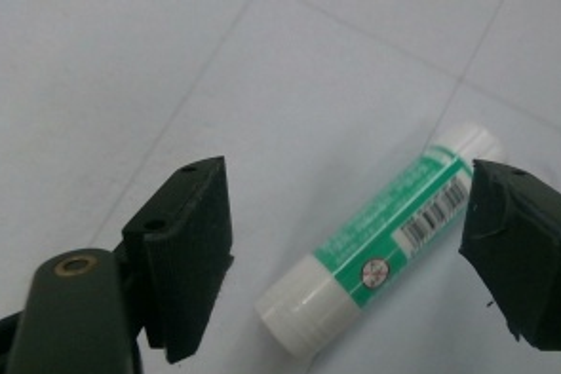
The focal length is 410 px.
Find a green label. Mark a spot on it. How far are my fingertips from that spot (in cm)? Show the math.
Where the fingertips would meet: at (339, 210), depth ≈ 10.8 cm
Green label: at (367, 251), depth ≈ 13.1 cm
Forward = object depth - fingertip depth = 13.1 - 10.8 = 2.3 cm
Right of the fingertips ≈ 1.0 cm
Down from the fingertips ≈ 1.2 cm
Distance = √(forward² + right² + down²) = √(2.3² + 1.0² + 1.2²) = 2.8 cm
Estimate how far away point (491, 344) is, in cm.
14.9
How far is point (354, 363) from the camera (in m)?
0.148
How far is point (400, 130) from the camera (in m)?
0.162
